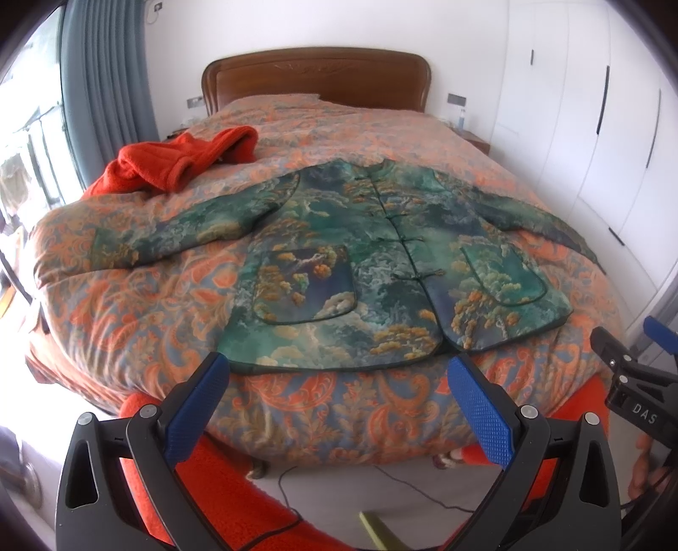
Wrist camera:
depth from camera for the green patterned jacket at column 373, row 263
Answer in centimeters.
38
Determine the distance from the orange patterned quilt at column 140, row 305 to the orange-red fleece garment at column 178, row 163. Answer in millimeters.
484
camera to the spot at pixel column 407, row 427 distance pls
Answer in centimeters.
27
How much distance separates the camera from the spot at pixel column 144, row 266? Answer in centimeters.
39
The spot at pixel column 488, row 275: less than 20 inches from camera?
yes
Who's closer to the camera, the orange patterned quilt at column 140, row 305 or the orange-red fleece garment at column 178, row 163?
orange patterned quilt
